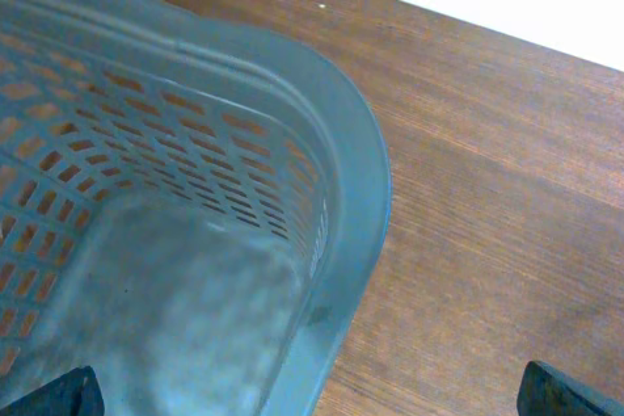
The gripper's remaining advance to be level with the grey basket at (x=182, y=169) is 24.4 cm.
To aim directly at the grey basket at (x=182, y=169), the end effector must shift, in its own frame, down.
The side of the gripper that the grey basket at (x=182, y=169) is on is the left.
